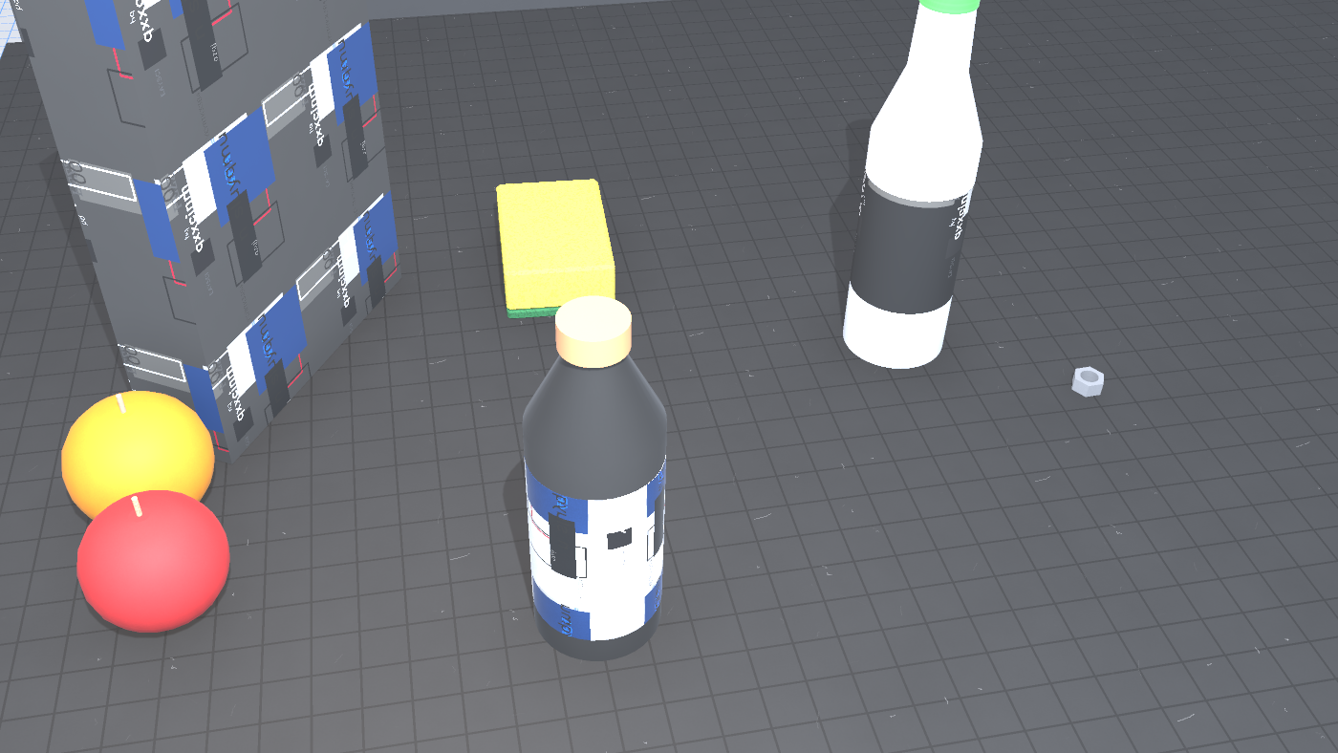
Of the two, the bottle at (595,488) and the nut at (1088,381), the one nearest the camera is the bottle.
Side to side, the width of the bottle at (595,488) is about 2.3 inches.
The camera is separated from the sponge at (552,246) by 31.8 inches.
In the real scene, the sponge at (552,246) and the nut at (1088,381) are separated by 12.8 inches, point to point.
